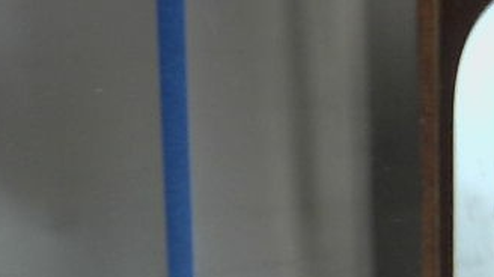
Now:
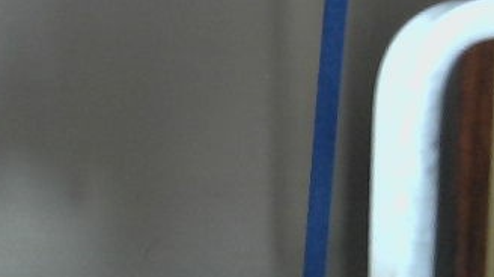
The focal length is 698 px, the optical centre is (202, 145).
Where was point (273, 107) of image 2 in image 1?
[112, 122]
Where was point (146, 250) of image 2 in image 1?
out of view
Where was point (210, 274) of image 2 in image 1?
out of view
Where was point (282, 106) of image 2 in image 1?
[123, 120]
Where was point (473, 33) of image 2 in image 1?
moved
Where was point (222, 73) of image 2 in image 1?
[45, 89]
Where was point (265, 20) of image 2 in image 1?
[91, 23]
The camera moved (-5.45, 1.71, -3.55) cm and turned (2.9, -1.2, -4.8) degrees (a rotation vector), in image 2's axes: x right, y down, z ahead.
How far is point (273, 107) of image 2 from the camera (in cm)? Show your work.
Same point in image 1: (112, 122)
Lens distortion: small
Without the rotation = (112, 122) rotated by (-2.9, 1.2, 4.8) degrees = (128, 150)
Shift in x = 128 - 273 = -145 px
Pixels from centre = 128 - 202 = -74 px
Depth = (focal length * move right - pixels from centre * move ahead) / shift = (698 * (-5.45) - (-74) * (-3.55)) / (-145) = (-3804.1 - 262.7) / (-145) = -4066.8 / (-145) = 28.0 cm
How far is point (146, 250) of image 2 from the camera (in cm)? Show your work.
Same point in image 1: out of view, so can't triangulate
Depth by eye ~ 27.9 cm
